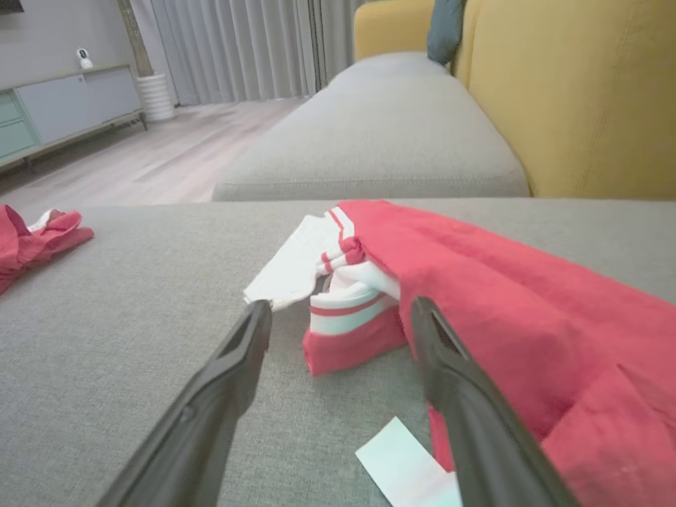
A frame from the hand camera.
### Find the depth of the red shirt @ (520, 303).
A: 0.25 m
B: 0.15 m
B

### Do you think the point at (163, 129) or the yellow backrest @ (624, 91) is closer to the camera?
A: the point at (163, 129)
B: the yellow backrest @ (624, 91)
B

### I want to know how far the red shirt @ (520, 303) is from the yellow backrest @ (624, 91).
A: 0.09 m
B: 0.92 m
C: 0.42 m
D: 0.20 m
C

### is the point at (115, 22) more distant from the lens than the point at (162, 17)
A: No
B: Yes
A

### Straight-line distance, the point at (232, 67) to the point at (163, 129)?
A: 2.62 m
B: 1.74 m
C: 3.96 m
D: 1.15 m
D

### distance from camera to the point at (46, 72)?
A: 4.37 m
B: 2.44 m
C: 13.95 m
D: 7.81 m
B

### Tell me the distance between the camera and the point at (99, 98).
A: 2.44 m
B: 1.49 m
A

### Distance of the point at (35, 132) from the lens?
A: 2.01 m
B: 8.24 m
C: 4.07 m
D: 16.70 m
A

